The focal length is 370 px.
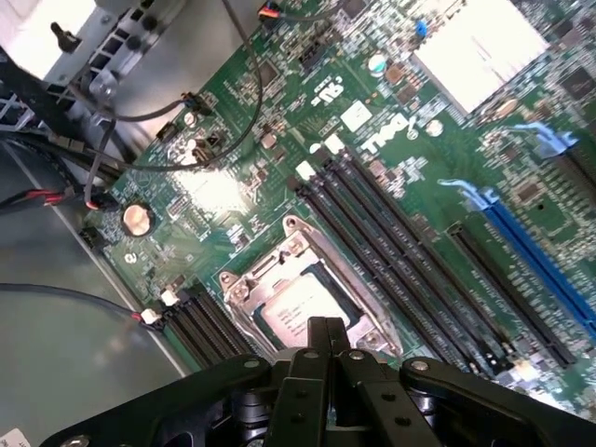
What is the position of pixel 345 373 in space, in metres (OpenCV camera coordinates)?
(0.013, 0.040, 0.100)

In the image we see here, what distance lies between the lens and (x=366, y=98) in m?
0.196

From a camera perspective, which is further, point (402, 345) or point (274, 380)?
point (402, 345)

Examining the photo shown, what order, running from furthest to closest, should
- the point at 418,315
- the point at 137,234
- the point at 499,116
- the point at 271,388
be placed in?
the point at 137,234 > the point at 418,315 > the point at 499,116 > the point at 271,388

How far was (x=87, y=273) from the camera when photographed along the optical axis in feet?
0.770

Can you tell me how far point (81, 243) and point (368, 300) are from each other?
192 millimetres

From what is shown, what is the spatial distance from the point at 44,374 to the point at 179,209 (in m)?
0.112

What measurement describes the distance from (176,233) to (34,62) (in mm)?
117

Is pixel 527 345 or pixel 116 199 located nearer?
pixel 527 345

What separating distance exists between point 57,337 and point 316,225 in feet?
0.495

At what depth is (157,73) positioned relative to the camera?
0.239 metres

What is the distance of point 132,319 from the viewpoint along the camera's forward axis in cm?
23.8

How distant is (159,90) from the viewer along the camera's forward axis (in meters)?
0.240

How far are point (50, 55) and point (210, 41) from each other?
0.105 m

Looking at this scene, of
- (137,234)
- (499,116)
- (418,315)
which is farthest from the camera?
(137,234)

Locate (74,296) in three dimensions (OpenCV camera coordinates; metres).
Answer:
(-0.131, 0.041, 0.214)

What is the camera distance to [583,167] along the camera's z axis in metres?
0.168

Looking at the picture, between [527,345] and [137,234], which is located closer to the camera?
[527,345]

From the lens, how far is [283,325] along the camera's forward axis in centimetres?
21.7

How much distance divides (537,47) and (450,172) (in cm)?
6.7

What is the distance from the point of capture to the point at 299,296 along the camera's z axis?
213mm

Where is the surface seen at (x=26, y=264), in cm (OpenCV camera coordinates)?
(-15.2, 2.0, 20.3)

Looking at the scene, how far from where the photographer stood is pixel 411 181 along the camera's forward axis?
19.7cm
